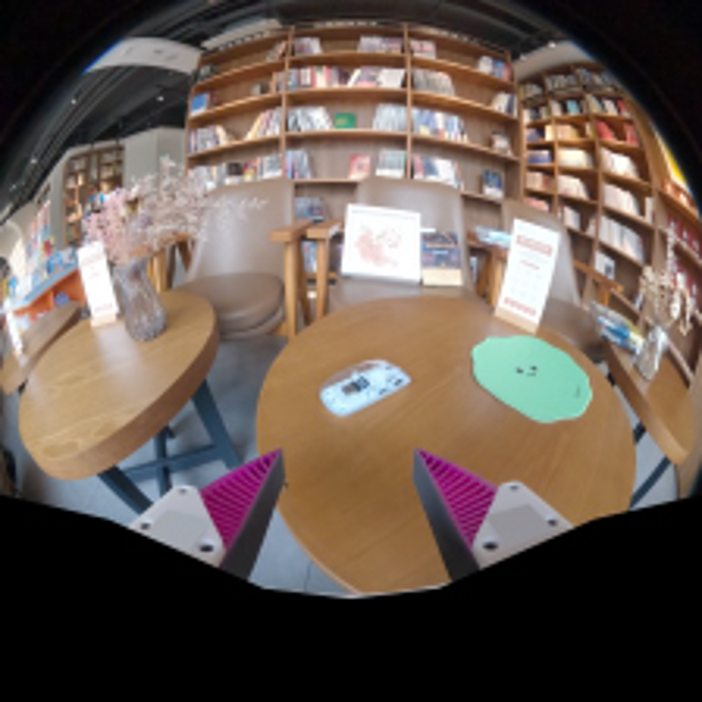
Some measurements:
1. From point column 568, row 224, how far is point column 318, row 164? I need it in meters. Format: JSON
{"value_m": 2.65}
2. From the camera, how far is point column 471, row 352? I need it in meters. Format: JSON
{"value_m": 0.41}
3. Calculate the distance from point column 506, row 173 to point column 355, row 327. I need it in meters. Format: JSON
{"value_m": 2.23}
4. depth of point column 568, row 224 relative to point column 371, row 145, how much more
I need it in meters. Format: JSON
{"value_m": 0.32}
5. How much is the distance from point column 230, row 415 to point column 471, row 352? I need it in meters. Format: JSON
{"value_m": 0.92}
6. How far is point column 355, row 327 from where the picture was taken? I need it in meters. Format: JSON
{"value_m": 0.47}
7. Point column 506, row 173 and point column 230, row 415: which one is nearer to the camera? Format: JSON
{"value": "point column 230, row 415"}
